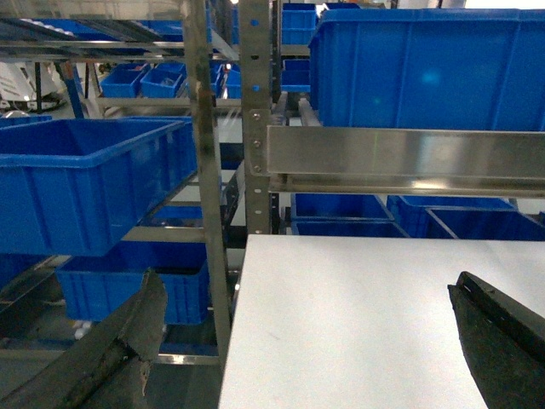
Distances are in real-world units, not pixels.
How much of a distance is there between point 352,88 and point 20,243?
1.898ft

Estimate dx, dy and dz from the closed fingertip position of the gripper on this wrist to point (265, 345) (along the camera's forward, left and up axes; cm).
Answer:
(29.4, 2.6, -13.2)

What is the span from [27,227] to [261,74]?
1.486 ft

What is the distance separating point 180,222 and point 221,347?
1.237 ft

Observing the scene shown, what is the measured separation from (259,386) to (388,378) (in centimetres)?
13.6

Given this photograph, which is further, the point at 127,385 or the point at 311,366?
the point at 311,366

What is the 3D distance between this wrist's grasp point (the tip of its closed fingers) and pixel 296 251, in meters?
0.451

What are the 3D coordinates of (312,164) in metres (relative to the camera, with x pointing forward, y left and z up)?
(0.513, -0.049, 0.069)

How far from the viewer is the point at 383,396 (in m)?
0.342

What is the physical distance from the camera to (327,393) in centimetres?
34.5

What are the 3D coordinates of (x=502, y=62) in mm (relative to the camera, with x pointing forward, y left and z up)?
(454, -296, 198)

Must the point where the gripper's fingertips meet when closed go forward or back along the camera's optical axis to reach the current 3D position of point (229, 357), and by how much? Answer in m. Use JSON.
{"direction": "forward", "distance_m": 0.279}

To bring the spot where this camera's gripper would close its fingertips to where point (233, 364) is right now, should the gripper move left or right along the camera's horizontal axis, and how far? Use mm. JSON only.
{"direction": "left", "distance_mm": 59}

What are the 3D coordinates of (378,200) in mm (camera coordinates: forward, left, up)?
(1335, -381, 42)

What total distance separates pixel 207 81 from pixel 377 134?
0.959 ft

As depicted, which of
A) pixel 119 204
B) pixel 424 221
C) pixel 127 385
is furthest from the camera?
pixel 424 221

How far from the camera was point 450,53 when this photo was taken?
454mm

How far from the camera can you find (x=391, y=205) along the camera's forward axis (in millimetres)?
1503

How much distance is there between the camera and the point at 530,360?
7.1 centimetres

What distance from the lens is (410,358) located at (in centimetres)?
38.1

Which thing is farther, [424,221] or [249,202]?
[424,221]

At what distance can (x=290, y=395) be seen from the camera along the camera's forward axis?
0.342 m

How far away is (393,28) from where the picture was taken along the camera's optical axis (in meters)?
0.444

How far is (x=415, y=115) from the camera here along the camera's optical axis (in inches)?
19.37

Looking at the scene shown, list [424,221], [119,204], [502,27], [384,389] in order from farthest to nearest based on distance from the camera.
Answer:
[424,221]
[119,204]
[502,27]
[384,389]

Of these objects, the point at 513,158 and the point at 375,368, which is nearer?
the point at 375,368

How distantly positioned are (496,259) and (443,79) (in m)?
0.288
